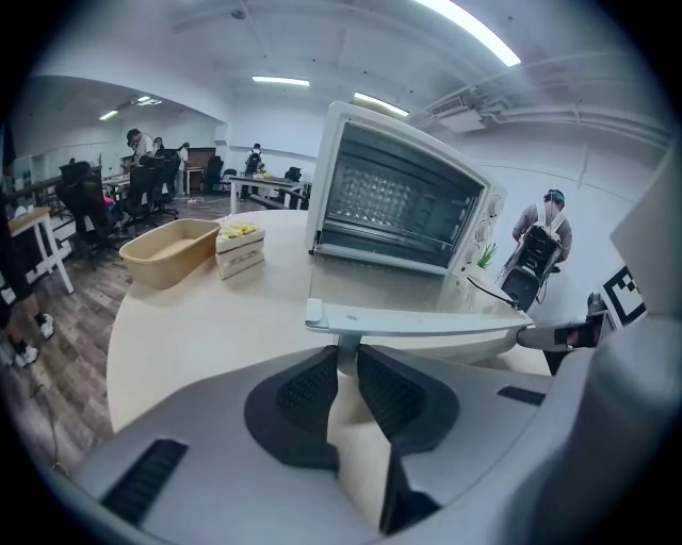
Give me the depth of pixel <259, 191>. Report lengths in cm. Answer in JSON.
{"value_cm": 356.1}
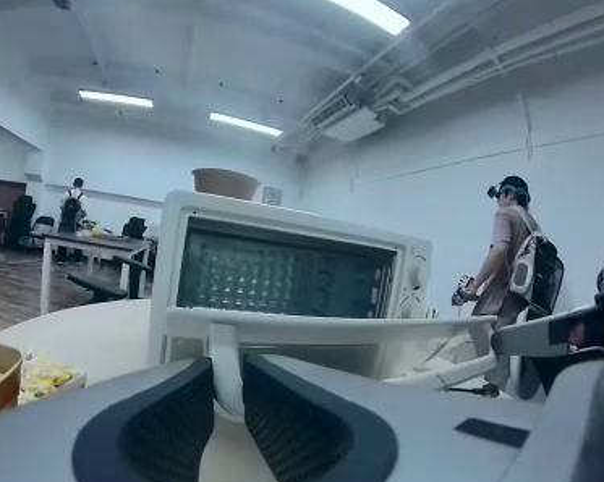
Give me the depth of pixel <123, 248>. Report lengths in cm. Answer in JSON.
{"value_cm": 157.5}
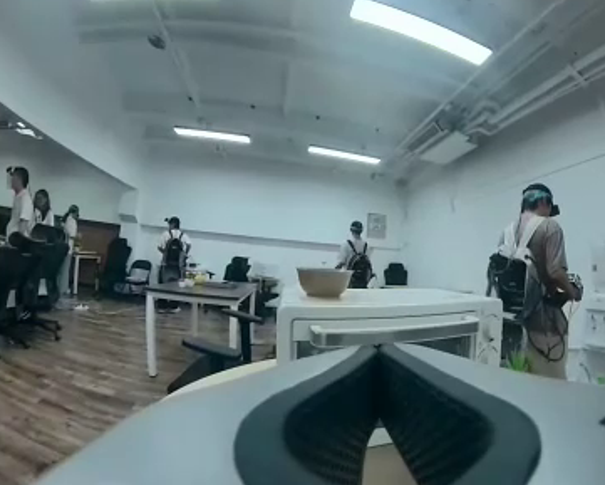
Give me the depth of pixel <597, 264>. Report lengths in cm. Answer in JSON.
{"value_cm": 123.2}
